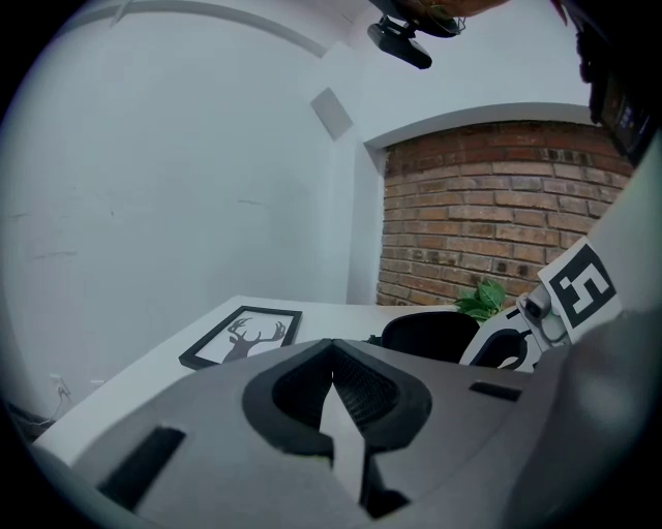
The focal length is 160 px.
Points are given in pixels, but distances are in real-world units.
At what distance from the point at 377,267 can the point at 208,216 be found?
742mm

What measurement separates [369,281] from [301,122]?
833 millimetres

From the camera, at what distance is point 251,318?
30.5 centimetres

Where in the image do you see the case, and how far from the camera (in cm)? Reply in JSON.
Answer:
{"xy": [428, 334], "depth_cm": 21.9}

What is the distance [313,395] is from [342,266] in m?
0.61

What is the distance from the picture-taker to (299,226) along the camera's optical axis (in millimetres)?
642

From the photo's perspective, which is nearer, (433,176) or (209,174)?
(209,174)

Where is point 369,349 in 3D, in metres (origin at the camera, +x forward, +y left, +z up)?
(0.091, -0.025, -0.056)

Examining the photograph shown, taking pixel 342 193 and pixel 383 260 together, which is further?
pixel 383 260

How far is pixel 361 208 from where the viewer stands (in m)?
0.66

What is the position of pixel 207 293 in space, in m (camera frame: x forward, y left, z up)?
(0.441, 0.419, -0.103)

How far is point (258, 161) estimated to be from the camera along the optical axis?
0.49m

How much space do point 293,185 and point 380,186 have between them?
425mm

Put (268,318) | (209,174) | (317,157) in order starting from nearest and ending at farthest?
(268,318)
(209,174)
(317,157)

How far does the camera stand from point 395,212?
0.68m

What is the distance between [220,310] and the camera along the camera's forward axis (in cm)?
32.8

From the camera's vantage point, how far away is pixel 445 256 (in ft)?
1.72

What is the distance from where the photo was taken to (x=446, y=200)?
1.662 feet
